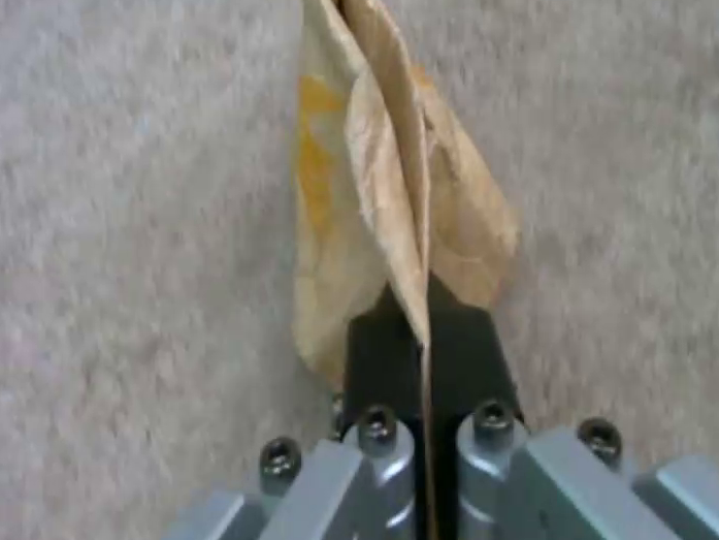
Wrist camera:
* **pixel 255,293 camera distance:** 15.2 centimetres
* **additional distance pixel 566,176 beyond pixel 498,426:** 7.0 centimetres
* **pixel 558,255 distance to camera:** 15.0 centimetres
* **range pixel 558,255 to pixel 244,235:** 9.5 centimetres
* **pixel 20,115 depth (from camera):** 17.4 centimetres
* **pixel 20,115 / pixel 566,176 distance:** 18.1 centimetres
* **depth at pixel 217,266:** 15.5 centimetres
